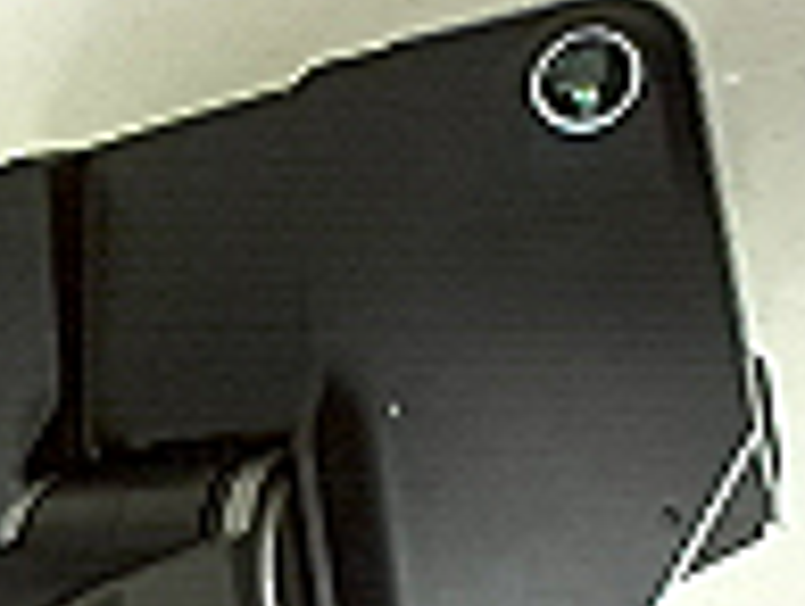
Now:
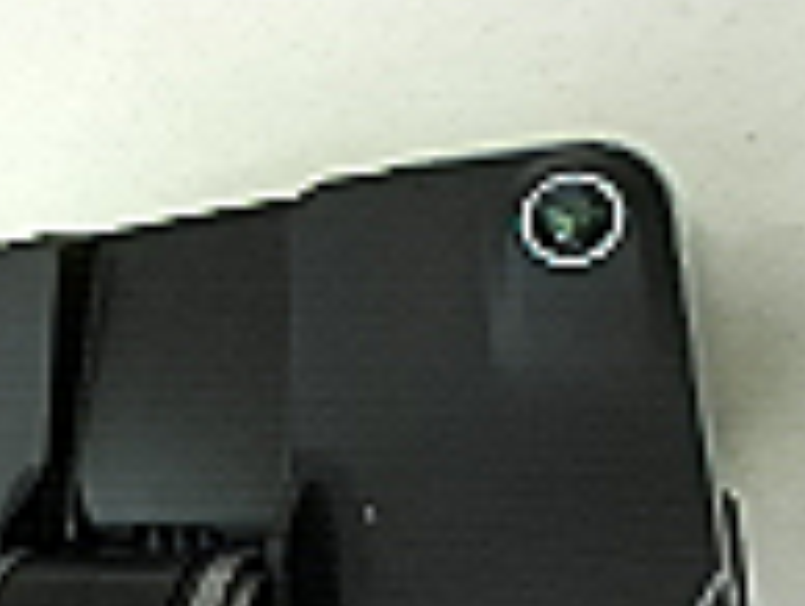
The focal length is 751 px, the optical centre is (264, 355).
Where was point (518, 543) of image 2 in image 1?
[547, 422]
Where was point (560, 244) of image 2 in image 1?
[575, 110]
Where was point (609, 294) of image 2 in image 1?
[629, 158]
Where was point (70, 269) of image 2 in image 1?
[61, 189]
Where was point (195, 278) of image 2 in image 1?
[191, 185]
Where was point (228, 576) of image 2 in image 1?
[261, 477]
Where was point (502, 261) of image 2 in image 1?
[512, 134]
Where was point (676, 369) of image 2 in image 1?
[702, 230]
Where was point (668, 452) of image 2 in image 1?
[696, 316]
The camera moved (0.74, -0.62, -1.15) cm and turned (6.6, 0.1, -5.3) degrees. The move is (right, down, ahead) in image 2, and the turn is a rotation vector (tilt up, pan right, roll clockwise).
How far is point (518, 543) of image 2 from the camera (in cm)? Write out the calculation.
Match in image 1: (547, 422)
Lens distortion: small
Corrected for the turn = (547, 422) rotated by (-6.6, -0.1, 5.3) degrees = (539, 537)
Disparity in x = 539 - 518 = 21 px
Pixels from centre = 539 - 264 = 275 px
Depth = (focal length × move right - pixels from centre × move ahead) / disparity = (751 × 0.74 - 275 × (-1.15)) / 21 = (555.74 - (-316.25)) / 21 = 871.99 / 21 = 41.5 cm
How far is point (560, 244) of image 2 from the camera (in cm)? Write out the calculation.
Match in image 1: (575, 110)
Lens distortion: small
Corrected for the turn = (575, 110) rotated by (-6.6, -0.1, 5.3) degrees = (582, 231)
Disparity in x = 582 - 560 = 22 px
Pixels from centre = 582 - 264 = 318 px
Depth = (focal length × move right - pixels from centre × move ahead) / disparity = (751 × 0.74 - 318 × (-1.15)) / 22 = (555.74 - (-365.7)) / 22 = 921.44 / 22 = 41.9 cm
